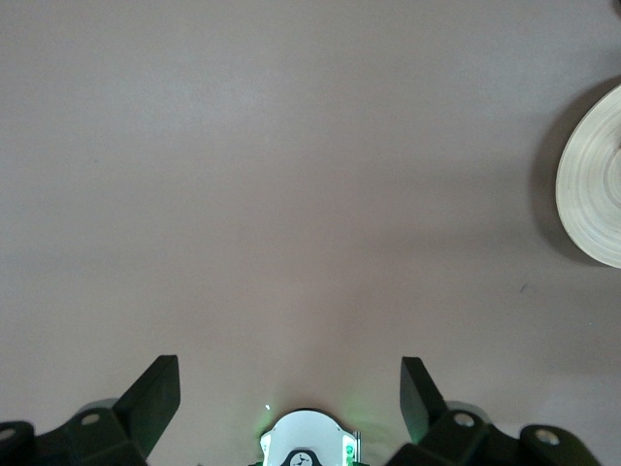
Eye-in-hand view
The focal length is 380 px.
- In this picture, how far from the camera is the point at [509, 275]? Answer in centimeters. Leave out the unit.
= 63
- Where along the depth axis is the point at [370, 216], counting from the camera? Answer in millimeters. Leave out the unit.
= 617
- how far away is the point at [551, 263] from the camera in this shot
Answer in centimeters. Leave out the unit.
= 63
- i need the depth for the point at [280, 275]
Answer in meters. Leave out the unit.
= 0.66
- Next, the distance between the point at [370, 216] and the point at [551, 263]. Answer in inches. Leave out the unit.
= 12
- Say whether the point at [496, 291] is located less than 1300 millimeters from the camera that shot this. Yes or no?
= yes
